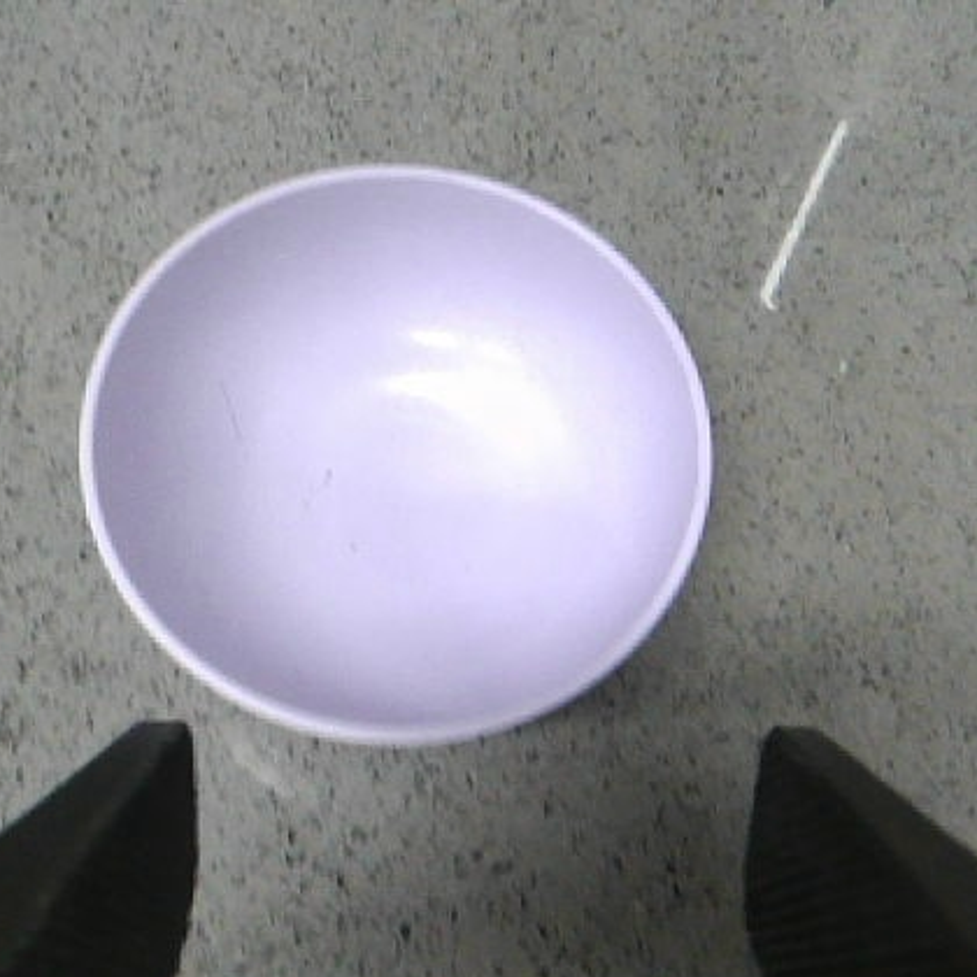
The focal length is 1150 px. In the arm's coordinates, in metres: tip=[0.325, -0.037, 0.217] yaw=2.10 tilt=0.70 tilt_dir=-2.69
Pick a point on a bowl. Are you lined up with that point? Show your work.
Bowl: at (396, 440)
Going straight down, the gripper lands at: (423, 868)
Error right in the image ≈ -0.010 m
Error up in the image ≈ 0.104 m
Image right, in the arm's axes = (cos(yaw), sin(yaw)) = (cos(2.10), sin(2.10)) = (-0.505, 0.863)
Image up, in the arm's axes = (-sin(yaw), cos(yaw)) = (-0.863, -0.505)
Move = error right × image right + error up × image up = -0.010 × (-0.505, 0.863) + 0.104 × (-0.863, -0.505) = (-0.085, -0.061) m
Goal = tip + move = (0.325, -0.037) + (-0.085, -0.061) = (0.240, -0.098) m
Distance to move = √((-0.085)² + (-0.061)²) = 0.105 m
Lined up (within 0.02 m)? 0.105 ≥ 0.02, so no
